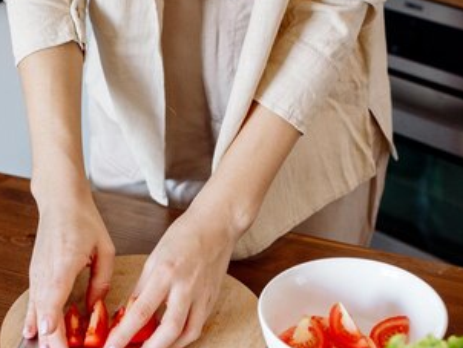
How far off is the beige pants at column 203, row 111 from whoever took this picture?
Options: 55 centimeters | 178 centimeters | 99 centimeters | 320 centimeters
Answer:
178 centimeters
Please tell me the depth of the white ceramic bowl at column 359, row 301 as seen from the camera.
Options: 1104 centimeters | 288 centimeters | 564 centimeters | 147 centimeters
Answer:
147 centimeters
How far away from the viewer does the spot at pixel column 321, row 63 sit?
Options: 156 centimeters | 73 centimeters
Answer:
156 centimeters
